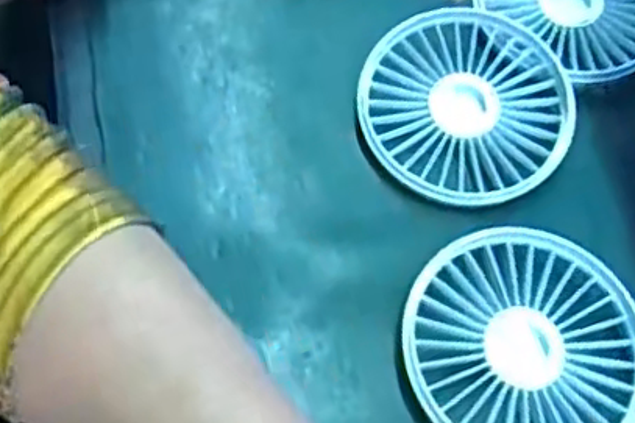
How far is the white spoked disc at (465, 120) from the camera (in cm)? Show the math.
Edges: (356, 108), (576, 108)
True size ≈ 9.5 cm
Size in pixels = 576 - 356 = 220 px
Focal length ≈ 910 px
Distance = focal length · true size / size in pixels = 910 · 9.5 / 220 = 39.3 cm
